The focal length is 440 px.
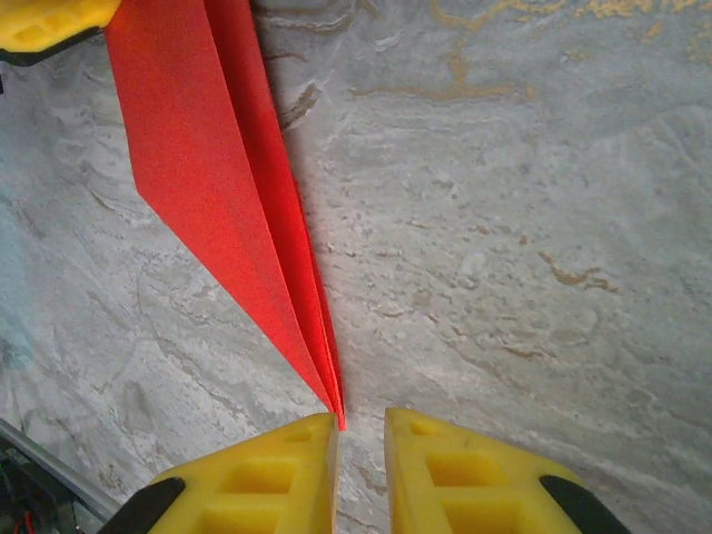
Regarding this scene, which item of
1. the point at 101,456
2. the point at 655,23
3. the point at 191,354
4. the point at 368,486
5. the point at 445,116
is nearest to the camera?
the point at 655,23

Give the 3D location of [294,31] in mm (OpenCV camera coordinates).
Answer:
(-18, -68, 125)

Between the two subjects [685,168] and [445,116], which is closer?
[685,168]

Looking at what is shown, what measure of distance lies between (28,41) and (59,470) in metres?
0.306

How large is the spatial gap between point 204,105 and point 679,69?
5.25 inches

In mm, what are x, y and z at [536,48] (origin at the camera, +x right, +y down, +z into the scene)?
(37, -45, 88)

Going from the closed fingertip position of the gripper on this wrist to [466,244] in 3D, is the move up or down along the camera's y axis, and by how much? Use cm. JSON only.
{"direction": "up", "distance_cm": 4.1}

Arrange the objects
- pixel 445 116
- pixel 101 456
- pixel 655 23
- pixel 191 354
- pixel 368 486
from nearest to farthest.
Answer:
pixel 655 23, pixel 445 116, pixel 368 486, pixel 191 354, pixel 101 456

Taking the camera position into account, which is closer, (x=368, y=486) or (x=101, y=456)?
(x=368, y=486)

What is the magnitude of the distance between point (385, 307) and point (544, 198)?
0.166 ft

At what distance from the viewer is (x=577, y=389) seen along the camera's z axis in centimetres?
9.4

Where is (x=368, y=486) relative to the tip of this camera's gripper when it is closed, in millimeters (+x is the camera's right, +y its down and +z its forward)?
(3, 34, 43)

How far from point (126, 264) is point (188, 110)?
0.091m

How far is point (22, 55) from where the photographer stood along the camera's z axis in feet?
0.569

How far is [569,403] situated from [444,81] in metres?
0.078

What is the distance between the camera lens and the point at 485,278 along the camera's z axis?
4.05 inches

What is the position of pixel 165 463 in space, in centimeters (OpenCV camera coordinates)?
(-9.8, 10.0, 21.9)

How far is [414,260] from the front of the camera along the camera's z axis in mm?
114

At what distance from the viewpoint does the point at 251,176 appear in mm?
139

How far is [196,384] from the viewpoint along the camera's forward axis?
188 mm

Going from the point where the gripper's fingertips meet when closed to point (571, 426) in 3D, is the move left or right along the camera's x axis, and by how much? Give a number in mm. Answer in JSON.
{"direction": "right", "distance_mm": 47}

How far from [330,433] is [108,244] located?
0.610 feet

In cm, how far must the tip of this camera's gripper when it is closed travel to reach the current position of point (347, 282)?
4.7

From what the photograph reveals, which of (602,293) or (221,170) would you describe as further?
(221,170)

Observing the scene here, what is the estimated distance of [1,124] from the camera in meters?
0.279

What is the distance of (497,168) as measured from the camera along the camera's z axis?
0.318 ft

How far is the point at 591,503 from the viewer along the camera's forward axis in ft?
0.186
